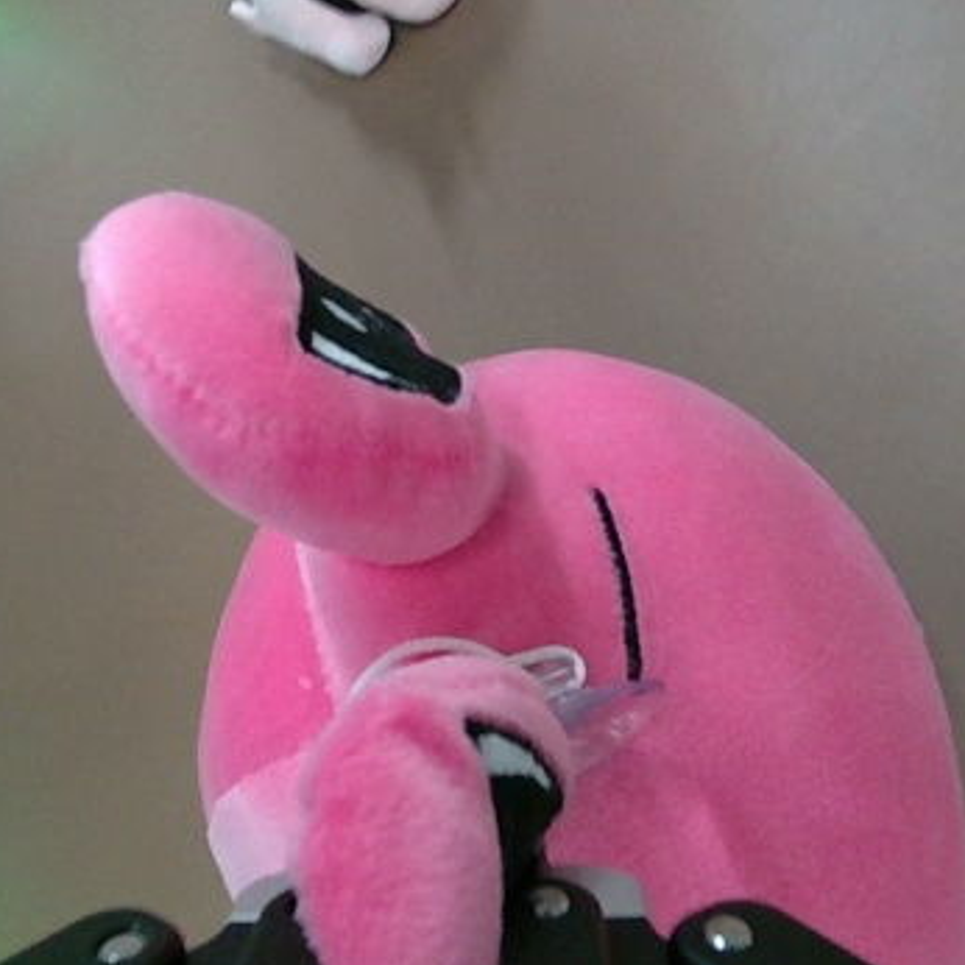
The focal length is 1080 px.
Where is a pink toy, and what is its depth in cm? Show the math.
Position in the image: (517, 503)
Edge pixels: (210, 684), (862, 533)
Apparent size = √((862 - 210)² + (684 - 533)²) = 669 px
Real size ≈ 14.4 cm
Distance = focal length · real size / apparent size = 1080 · 14.4 / 669 = 23.2 cm
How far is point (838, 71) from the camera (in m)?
0.460
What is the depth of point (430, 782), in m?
0.120
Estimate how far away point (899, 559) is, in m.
0.397
